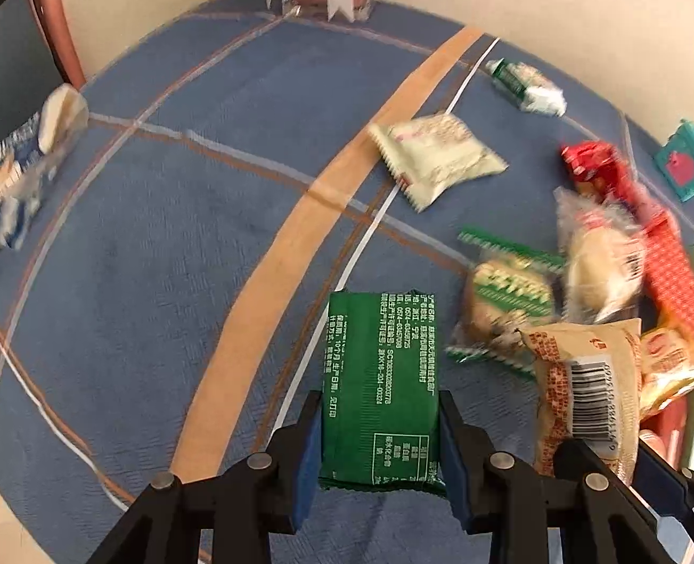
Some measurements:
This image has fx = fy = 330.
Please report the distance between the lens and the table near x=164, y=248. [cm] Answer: That's 14.4 centimetres.
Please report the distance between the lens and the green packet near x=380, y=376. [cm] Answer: That's 10.7 centimetres.
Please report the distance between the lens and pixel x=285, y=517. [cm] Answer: That's 5.7 centimetres.
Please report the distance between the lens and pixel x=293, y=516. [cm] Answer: That's 5.8 centimetres.
